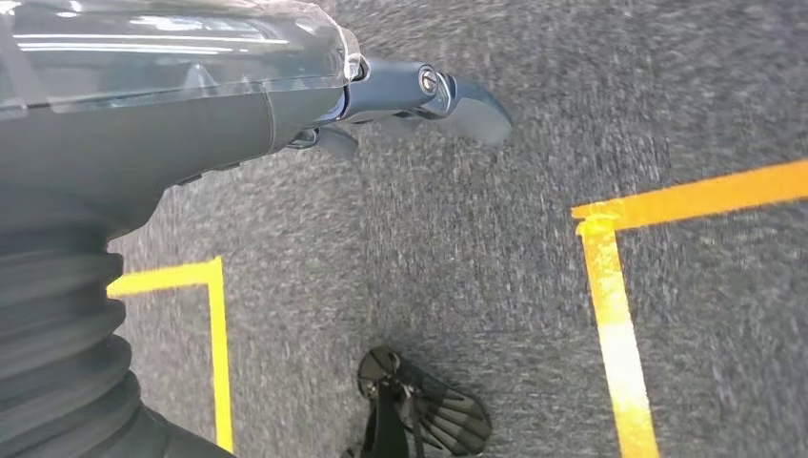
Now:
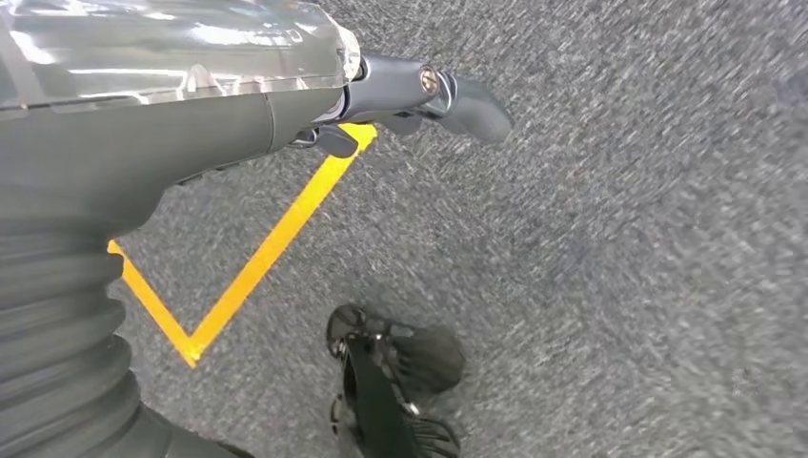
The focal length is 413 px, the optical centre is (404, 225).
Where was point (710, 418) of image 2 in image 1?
out of view
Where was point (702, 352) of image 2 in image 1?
out of view
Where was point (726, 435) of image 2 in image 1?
out of view
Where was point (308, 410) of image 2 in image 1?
out of view
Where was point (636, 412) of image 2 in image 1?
out of view
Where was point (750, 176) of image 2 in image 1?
out of view
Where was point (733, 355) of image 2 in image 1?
out of view
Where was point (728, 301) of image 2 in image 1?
out of view
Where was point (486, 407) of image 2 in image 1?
out of view
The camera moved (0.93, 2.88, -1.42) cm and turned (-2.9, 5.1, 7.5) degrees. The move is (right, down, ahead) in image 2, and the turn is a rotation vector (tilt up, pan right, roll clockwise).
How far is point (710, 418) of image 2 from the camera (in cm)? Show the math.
In image 1: out of view, so can't triangulate
Depth by eye ~ 18.7 cm
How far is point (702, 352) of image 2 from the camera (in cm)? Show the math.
In image 1: out of view, so can't triangulate
Depth by eye ~ 18.7 cm
